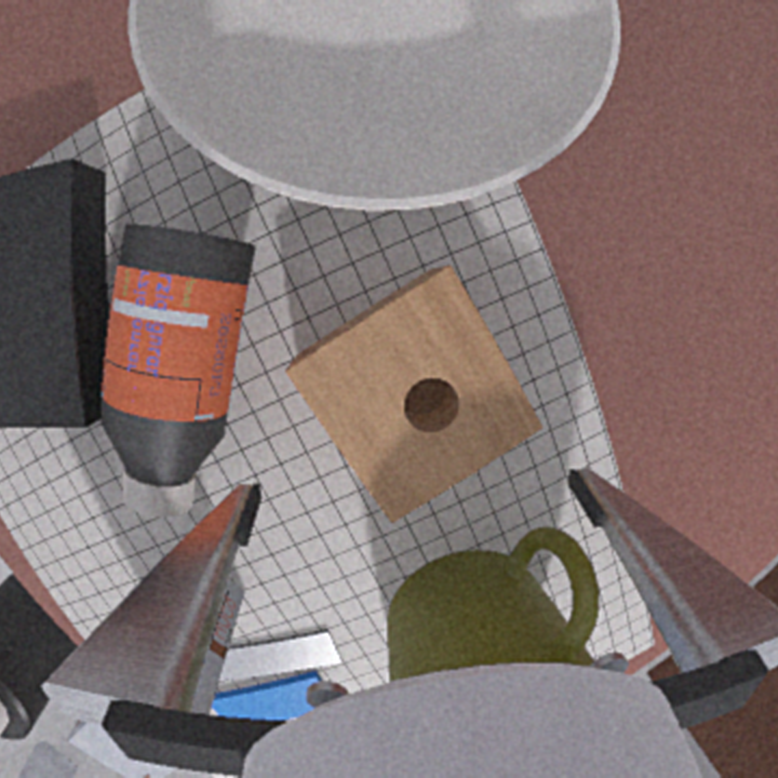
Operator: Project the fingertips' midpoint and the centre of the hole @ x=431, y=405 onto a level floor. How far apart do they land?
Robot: 15 mm
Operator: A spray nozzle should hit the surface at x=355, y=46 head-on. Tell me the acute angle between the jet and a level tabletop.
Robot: 90 degrees
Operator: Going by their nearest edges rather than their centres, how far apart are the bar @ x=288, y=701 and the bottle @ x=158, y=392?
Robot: 123 mm
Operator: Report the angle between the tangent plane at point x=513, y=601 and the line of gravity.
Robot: 2 degrees
